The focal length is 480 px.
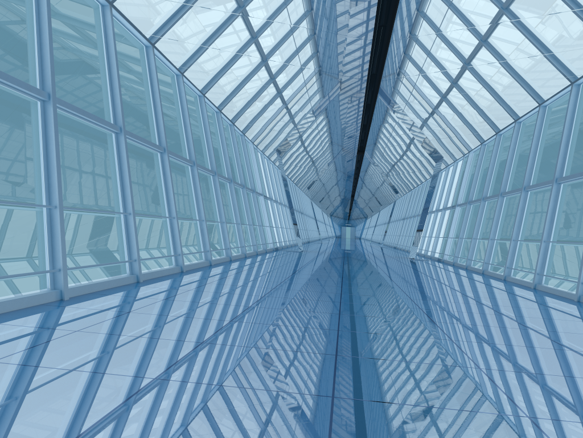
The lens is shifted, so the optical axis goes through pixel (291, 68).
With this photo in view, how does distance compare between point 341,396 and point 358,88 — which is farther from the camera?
point 358,88

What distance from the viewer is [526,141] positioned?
1224 inches

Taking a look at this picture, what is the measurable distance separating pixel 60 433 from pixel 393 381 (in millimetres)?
1904

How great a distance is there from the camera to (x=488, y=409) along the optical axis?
8.47ft

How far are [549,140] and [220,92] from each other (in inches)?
1003

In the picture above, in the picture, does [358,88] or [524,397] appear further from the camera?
[358,88]

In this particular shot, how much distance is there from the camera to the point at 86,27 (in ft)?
137

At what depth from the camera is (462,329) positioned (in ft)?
15.9

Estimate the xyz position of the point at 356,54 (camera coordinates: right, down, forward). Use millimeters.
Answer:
(1051, -228, 7837)

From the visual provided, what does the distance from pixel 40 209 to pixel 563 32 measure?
119ft

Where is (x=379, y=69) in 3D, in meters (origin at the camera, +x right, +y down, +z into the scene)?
(1.59, 0.01, 8.73)

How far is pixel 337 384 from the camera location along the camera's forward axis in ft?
9.35

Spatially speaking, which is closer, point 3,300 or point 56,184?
point 3,300

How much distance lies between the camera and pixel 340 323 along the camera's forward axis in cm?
480

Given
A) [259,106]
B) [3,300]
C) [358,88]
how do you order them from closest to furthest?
[3,300], [358,88], [259,106]

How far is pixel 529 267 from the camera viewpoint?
25.4 meters

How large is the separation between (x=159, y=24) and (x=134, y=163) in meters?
24.1

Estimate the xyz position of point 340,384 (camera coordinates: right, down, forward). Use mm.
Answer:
(292, 1865, 2854)

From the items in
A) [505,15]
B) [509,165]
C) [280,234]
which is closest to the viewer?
[505,15]

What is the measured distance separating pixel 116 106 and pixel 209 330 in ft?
15.4

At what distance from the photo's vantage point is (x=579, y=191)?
28075 mm

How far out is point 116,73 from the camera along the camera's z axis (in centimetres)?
811

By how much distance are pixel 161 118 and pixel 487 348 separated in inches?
290
